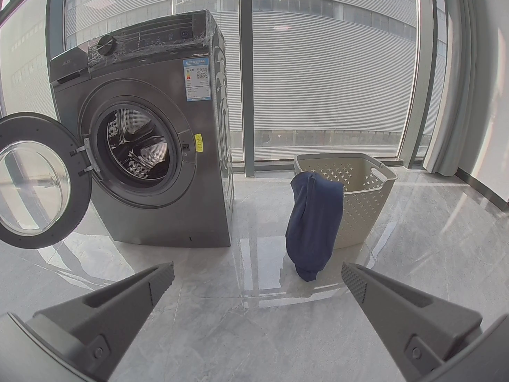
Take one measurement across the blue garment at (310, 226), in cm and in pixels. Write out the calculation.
True size ≈ 16.2 cm
Opposite edges: (288, 224), (338, 229)
Apparent size = √((338 - 288)² + (229 - 224)²) = 50 px
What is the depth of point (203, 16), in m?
0.346
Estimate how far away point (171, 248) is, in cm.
73.7
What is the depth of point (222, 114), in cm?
60.8
